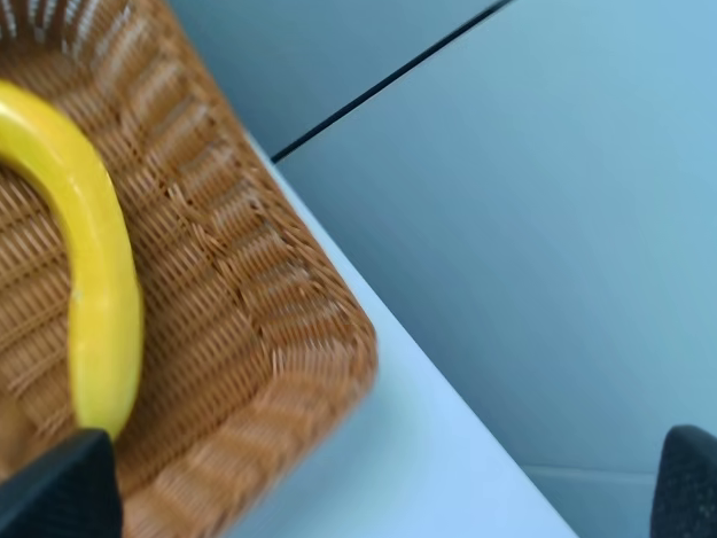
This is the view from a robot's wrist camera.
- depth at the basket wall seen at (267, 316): 17 inches
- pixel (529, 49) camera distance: 18 inches
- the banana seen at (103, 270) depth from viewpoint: 14 inches
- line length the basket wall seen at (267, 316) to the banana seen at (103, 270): 4 inches
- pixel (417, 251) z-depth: 26 inches
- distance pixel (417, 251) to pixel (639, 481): 12 inches
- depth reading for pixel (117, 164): 16 inches
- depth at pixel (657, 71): 17 inches
